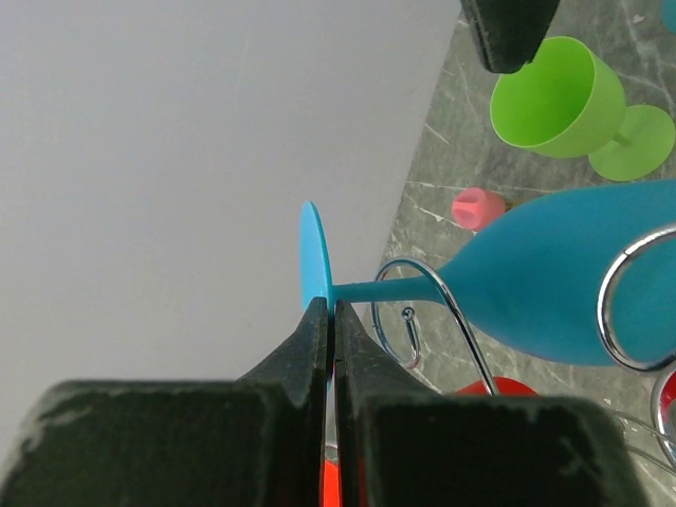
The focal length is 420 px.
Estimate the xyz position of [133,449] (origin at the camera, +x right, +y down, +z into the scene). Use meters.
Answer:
(-0.016, 0.016, 0.033)

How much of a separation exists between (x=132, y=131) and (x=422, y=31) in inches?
16.14

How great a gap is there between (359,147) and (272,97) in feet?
0.487

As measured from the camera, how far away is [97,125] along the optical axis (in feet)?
1.412

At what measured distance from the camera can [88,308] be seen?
49.3 centimetres

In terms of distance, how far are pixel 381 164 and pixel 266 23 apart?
0.252 m

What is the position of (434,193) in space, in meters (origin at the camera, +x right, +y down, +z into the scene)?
(0.142, -0.089, 0.614)

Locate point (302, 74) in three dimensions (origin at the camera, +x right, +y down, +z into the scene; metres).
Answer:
(-0.045, -0.224, 0.519)

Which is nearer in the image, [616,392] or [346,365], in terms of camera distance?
[346,365]

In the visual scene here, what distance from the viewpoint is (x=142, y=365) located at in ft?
1.815

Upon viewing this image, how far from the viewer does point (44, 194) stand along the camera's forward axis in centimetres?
43.0

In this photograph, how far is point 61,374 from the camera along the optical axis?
504 millimetres

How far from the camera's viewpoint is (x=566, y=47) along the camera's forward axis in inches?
12.14

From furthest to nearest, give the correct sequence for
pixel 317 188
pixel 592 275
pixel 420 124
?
pixel 420 124 → pixel 317 188 → pixel 592 275

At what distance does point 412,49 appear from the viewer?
585mm

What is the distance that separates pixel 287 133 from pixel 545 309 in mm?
443

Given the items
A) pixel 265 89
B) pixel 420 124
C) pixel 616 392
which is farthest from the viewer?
pixel 420 124

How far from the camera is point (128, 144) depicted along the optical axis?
1.479ft

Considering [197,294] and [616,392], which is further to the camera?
[197,294]

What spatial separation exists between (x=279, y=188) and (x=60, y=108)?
0.257m

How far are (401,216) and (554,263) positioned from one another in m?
0.514

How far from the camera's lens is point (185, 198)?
0.504 metres
